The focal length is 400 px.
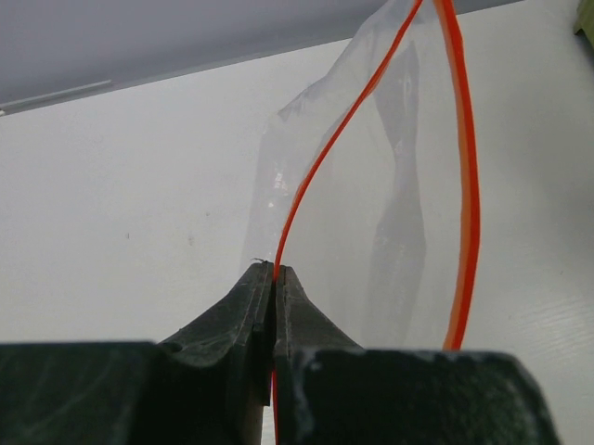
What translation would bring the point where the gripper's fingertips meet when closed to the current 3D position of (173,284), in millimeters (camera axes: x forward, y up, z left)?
(261, -45, 120)

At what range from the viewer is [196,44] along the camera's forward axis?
57.7 cm

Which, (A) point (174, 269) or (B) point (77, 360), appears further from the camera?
(A) point (174, 269)

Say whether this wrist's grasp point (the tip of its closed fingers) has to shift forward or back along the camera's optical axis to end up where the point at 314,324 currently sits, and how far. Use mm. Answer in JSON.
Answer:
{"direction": "back", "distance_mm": 59}

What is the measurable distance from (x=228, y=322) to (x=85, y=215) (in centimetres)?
43.9

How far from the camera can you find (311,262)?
0.41 meters

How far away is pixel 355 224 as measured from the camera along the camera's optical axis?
0.43m

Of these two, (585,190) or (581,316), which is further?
(585,190)

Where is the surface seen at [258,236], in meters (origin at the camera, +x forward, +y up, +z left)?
(0.431, -0.015, 0.042)

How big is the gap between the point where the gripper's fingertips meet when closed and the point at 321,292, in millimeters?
252

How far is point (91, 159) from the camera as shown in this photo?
0.51m

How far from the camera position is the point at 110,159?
502 millimetres

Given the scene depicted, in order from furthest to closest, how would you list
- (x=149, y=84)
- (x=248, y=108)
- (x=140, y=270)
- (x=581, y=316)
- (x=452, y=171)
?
(x=149, y=84) > (x=248, y=108) > (x=452, y=171) > (x=140, y=270) > (x=581, y=316)

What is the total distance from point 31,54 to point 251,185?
0.37 meters

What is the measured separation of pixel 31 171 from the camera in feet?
1.65

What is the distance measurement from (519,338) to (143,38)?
1.904 feet

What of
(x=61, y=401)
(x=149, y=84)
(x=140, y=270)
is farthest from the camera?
(x=149, y=84)

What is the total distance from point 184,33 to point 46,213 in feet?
1.00

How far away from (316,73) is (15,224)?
0.42 m

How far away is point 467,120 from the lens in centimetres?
48.6

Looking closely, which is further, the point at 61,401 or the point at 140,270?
the point at 140,270

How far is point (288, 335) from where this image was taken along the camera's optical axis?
0.08 m

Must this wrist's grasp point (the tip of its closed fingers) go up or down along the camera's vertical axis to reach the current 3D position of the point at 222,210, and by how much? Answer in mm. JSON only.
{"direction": "up", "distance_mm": 31}

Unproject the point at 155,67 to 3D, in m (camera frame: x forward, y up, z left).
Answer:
(0.585, 0.228, 0.208)

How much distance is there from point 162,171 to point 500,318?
1.305 feet

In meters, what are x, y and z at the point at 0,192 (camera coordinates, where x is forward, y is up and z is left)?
(0.490, 0.038, 0.371)

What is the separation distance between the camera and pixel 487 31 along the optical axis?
1.846 ft
